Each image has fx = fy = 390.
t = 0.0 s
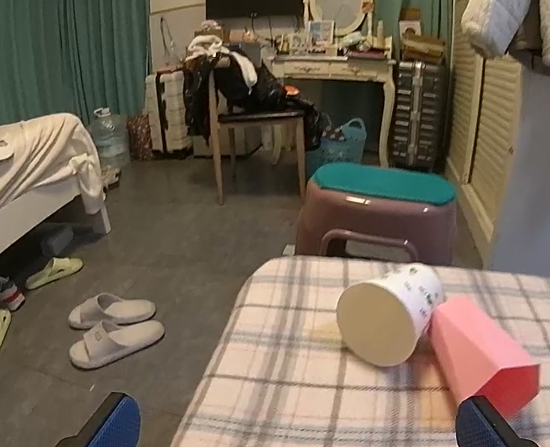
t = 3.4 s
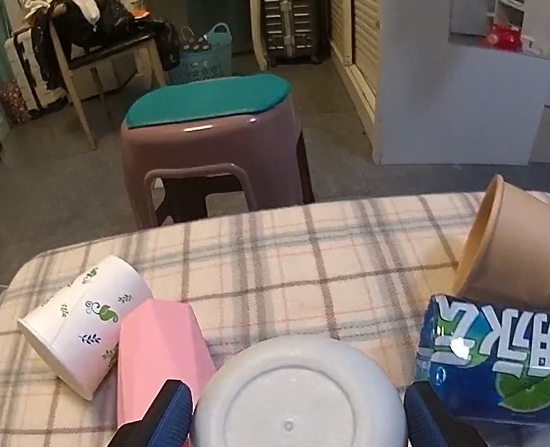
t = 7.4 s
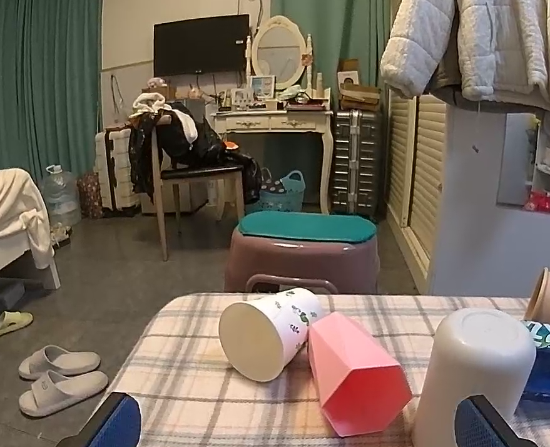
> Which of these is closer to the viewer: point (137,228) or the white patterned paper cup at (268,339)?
white patterned paper cup at (268,339)
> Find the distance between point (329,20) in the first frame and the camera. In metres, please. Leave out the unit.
2.34
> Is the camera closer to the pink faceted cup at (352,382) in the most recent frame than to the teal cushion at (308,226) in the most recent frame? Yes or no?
Yes
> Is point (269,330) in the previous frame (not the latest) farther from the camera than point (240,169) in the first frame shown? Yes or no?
No
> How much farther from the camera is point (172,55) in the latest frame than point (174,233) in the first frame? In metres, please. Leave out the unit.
0.99
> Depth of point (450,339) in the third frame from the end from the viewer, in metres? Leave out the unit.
0.25
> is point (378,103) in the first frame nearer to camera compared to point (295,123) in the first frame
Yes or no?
No
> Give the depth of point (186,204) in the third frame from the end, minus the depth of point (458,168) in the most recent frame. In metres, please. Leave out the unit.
0.83
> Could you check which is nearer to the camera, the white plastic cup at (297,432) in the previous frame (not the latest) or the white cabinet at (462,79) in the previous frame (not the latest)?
white plastic cup
